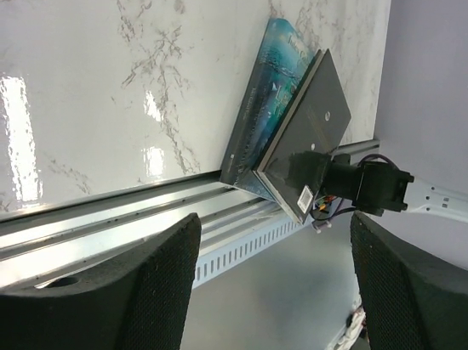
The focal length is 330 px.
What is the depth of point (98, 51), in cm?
26.1
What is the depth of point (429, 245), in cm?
82.8
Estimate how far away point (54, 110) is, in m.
0.243
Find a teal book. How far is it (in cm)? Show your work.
Location: (284, 57)
Edges: (246, 189), (290, 25)
Size in pixels = sqrt((290 - 246)**2 + (189 - 25)**2) = 170 px
Actual size ~ 21.4 cm
Depth = focal length * actual size / size in pixels = 330 * 21.4 / 170 = 41.5 cm
